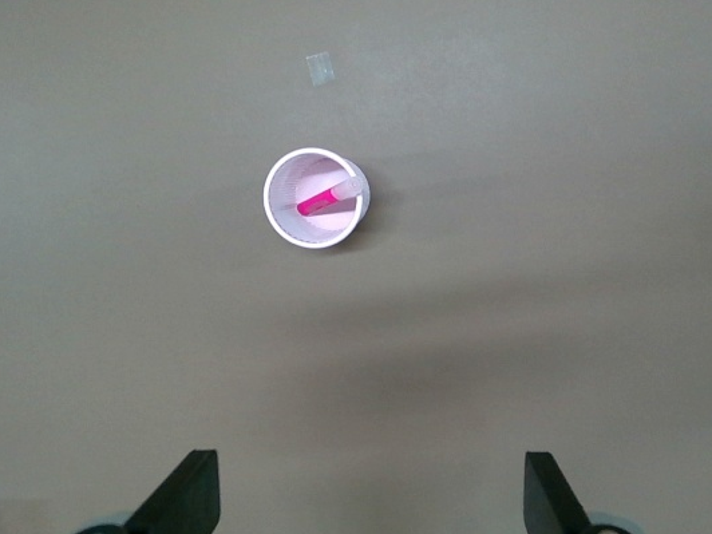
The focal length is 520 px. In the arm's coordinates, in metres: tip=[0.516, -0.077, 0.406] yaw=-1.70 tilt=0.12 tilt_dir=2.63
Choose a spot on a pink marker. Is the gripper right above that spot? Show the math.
Pink marker: pixel (347, 189)
Going straight down, the gripper lands at: (415, 245)
Offset right in the image ≈ -0.056 m
Offset up in the image ≈ 0.068 m
Image right, in the arm's axes = (cos(yaw), sin(yaw)) = (cos(-1.70), sin(-1.70)) = (-0.129, -0.992)
Image up, in the arm's axes = (-sin(yaw), cos(yaw)) = (0.992, -0.129)
Move = offset right × image right + offset up × image up = -0.056 × (-0.129, -0.992) + 0.068 × (0.992, -0.129) = (0.075, 0.047) m
Target = tip + move = (0.516, -0.077) + (0.075, 0.047) = (0.591, -0.030) m
Distance to move = √(0.075² + 0.047²) = 0.089 m
Lined up (within 0.02 m)? 0.089 ≥ 0.02, so no
